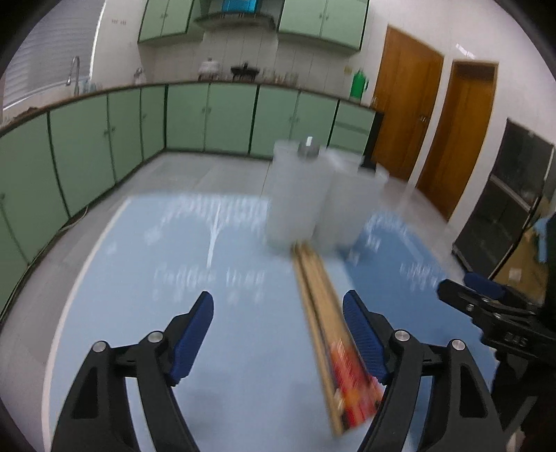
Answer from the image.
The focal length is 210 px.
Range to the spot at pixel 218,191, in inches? I'd estimate 55.5 inches.
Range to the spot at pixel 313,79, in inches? I'd estimate 72.9 inches.
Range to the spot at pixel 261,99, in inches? I'd estimate 63.4 inches.
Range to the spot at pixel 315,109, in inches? I'd estimate 64.7 inches.
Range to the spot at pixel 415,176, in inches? I'd estimate 93.7 inches.
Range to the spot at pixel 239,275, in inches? I'd estimate 9.5 inches.
